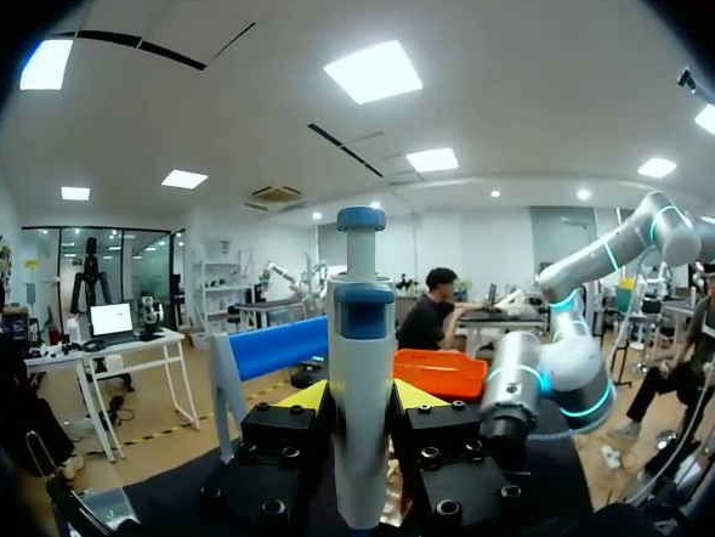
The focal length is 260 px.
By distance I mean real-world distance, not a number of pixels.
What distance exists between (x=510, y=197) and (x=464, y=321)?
3.683 m

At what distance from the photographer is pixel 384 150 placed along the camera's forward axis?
2948 mm

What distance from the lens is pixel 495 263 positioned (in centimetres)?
483.8

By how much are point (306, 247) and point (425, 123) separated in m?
4.906

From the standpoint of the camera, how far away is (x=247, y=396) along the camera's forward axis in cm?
208.1

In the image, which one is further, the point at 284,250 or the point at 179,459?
the point at 284,250

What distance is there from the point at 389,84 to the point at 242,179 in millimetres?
2661

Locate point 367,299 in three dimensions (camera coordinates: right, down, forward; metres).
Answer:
(0.003, 0.009, 0.078)

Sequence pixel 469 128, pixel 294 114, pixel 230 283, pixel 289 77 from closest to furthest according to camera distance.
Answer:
pixel 289 77 → pixel 294 114 → pixel 469 128 → pixel 230 283

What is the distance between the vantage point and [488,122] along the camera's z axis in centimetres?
210.7

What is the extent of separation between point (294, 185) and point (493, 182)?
320.2 cm

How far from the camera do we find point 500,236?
4.803 meters

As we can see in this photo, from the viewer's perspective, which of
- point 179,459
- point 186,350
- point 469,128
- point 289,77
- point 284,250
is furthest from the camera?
point 284,250

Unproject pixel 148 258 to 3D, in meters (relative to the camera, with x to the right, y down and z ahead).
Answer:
(-4.535, -0.319, 4.256)

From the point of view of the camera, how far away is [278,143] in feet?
8.632

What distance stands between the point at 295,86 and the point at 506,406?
232.8 centimetres

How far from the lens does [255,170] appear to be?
323.3 centimetres

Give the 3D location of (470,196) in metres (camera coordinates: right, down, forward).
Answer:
(2.098, -1.377, 4.374)

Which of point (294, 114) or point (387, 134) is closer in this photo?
point (294, 114)

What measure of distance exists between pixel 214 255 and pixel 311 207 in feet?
6.871

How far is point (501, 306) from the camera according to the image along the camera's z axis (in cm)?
219.5

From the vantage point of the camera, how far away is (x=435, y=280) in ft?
6.650

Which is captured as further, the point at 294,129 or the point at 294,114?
the point at 294,129
